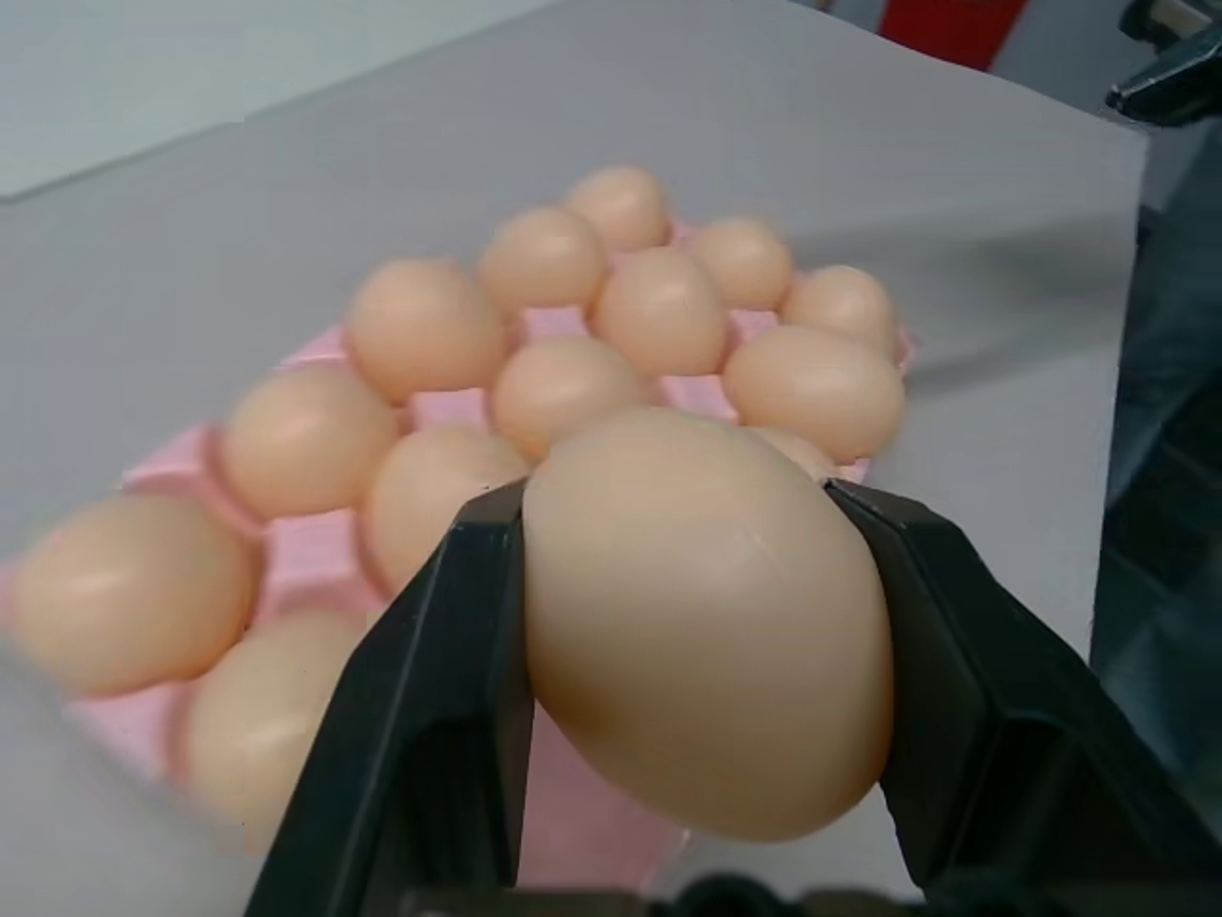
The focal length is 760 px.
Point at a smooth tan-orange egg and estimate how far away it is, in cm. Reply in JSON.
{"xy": [705, 616], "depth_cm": 7.1}
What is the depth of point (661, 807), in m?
0.079
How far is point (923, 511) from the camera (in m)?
0.084
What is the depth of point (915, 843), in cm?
6.8
